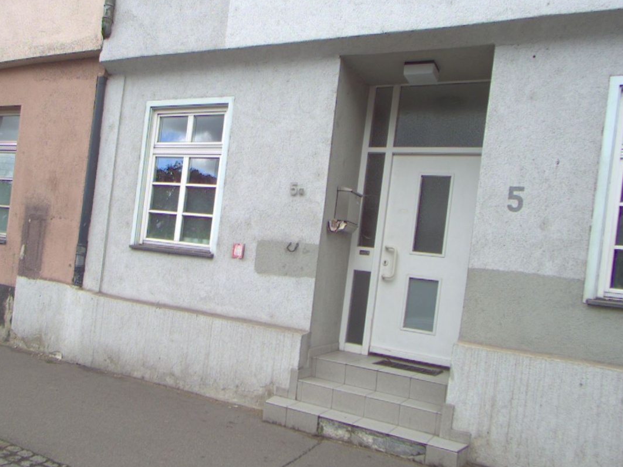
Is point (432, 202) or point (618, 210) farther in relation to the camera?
point (432, 202)

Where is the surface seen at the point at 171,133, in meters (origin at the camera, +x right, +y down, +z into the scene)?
(-1.72, -1.18, 7.00)

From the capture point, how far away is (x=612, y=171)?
4.88m

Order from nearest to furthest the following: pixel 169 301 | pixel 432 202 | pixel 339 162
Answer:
pixel 339 162, pixel 169 301, pixel 432 202

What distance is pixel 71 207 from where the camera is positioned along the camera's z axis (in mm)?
6942

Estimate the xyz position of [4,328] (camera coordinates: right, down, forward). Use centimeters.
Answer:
(-407, 120, 715)

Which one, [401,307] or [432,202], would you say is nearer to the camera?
[401,307]

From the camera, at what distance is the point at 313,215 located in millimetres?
5795

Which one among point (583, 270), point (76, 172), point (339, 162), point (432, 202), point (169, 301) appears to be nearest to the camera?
point (583, 270)

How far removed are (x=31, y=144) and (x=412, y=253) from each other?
505cm

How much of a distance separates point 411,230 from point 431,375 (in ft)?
4.86

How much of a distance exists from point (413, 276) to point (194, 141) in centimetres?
282

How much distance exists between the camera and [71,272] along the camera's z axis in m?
6.83

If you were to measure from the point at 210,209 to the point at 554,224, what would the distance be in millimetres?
3495

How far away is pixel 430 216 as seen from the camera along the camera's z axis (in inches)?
301

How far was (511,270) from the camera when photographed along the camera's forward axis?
5.08m

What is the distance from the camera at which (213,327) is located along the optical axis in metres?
5.90

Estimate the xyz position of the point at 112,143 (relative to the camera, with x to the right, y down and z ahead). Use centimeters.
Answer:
(-243, -107, 687)

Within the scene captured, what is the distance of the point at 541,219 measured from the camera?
504 centimetres

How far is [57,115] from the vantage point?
7.20m

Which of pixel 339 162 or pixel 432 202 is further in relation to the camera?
pixel 432 202

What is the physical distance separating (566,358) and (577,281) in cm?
58

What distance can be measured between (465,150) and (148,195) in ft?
11.5
